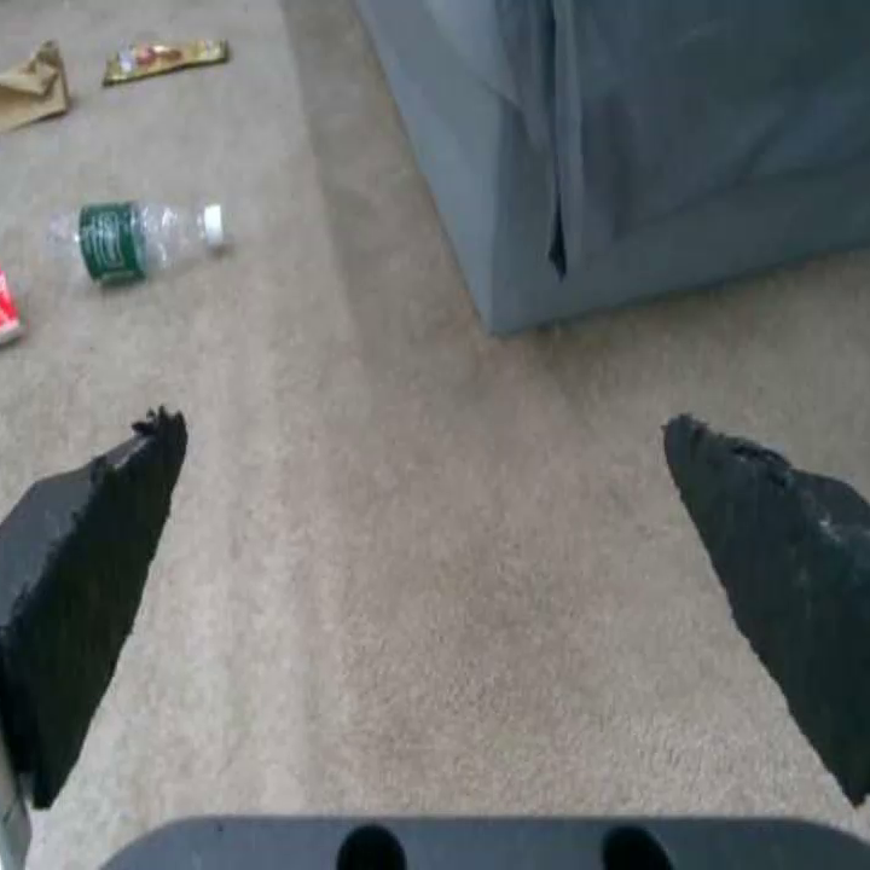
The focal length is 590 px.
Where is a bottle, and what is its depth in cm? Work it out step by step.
Position in the image: (126, 243)
Endpoints: (56, 246), (225, 236)
Size in the image = sqrt((225 - 56)**2 + (246 - 236)**2) = 169 px
Actual size ~ 17.6 cm
Depth = focal length * actual size / size in the image = 590 * 17.6 / 169 = 61.4 cm
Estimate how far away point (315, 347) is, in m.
0.575
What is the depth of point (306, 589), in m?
0.436
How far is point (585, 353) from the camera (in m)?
0.535
